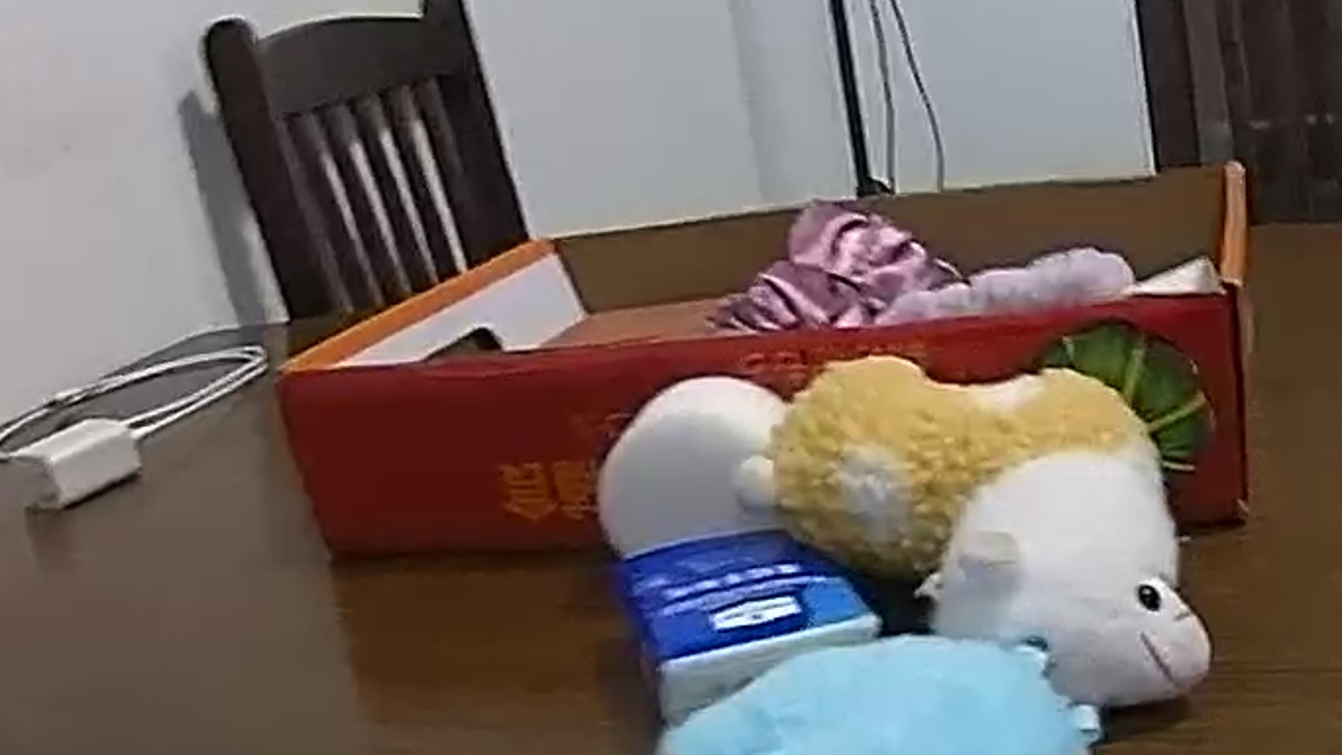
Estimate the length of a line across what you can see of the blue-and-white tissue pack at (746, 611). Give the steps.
True size ~ 5.4 cm
Edge pixels: (638, 645), (848, 580)
Size in the image = sqrt((848 - 638)**2 + (645 - 580)**2) = 220 px
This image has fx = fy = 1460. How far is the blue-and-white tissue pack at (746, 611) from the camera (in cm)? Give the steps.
Depth = focal length * true size / size in the image = 1460 * 5.4 / 220 = 35.8 cm
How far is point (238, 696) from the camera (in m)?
0.411
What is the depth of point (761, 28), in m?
2.139
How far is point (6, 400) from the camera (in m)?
0.880
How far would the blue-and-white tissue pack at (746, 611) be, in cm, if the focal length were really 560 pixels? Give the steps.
Depth = focal length * true size / size in the image = 560 * 5.4 / 220 = 13.7 cm
